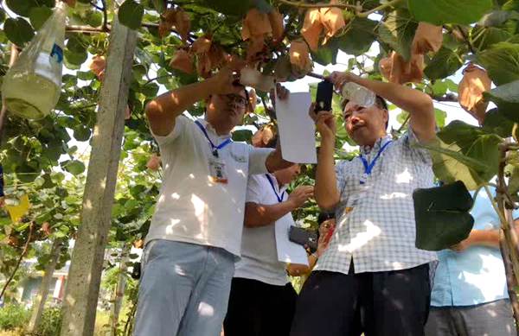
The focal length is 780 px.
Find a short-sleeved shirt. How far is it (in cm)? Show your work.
Pixel: (380, 209)
Endpoints: (359, 271), (409, 129)
Span in the image = √((409 - 359)² + (271 - 129)²) = 151 px
Physical span ≈ 58.3 cm
Distance = focal length × physical span / span in the image = 780 × 58.3 / 151 = 301.2 cm
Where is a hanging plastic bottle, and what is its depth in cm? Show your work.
Pixel: (358, 94)
Endpoints: (342, 87), (374, 101)
Span in the image = √((374 - 342)² + (101 - 87)²) = 35 px
Physical span ≈ 13.7 cm
Distance = focal length × physical span / span in the image = 780 × 13.7 / 35 = 305.3 cm
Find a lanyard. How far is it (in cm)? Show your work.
Pixel: (374, 161)
Endpoints: (361, 183), (389, 140)
Span in the image = √((389 - 361)² + (183 - 140)²) = 51 px
Physical span ≈ 21.0 cm
Distance = focal length × physical span / span in the image = 780 × 21.0 / 51 = 321.2 cm
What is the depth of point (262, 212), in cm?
343.1
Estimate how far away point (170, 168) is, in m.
3.200
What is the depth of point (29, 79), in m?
2.658
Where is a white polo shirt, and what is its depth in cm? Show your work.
Pixel: (197, 190)
Endpoints: (197, 244), (208, 124)
Span in the image = √((208 - 197)² + (244 - 124)²) = 121 px
Physical span ≈ 48.2 cm
Distance = focal length × physical span / span in the image = 780 × 48.2 / 121 = 310.7 cm
